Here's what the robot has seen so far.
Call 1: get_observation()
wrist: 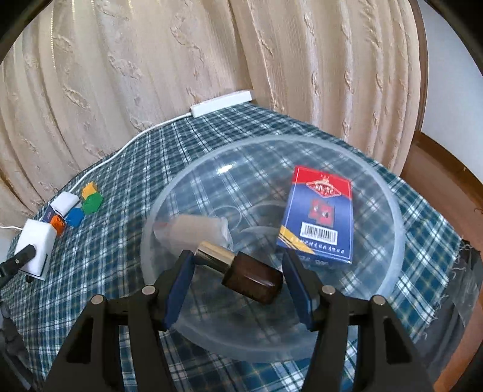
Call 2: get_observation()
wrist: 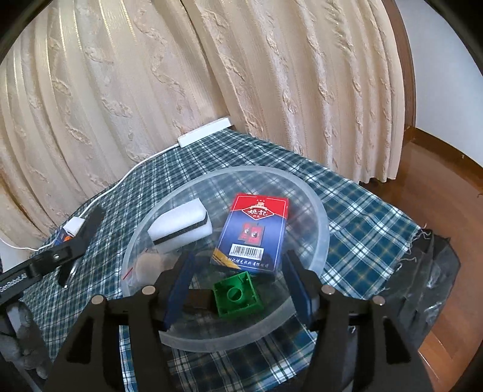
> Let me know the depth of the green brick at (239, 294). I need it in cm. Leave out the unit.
13.4
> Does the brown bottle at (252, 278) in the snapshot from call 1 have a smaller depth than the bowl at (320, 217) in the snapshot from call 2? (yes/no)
yes
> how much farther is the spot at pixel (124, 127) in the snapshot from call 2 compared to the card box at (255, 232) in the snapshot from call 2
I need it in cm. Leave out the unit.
27.6
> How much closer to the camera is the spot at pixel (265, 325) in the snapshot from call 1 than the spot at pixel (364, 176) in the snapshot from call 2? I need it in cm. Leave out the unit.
94.4
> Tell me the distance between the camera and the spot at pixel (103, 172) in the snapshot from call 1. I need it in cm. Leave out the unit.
37.1
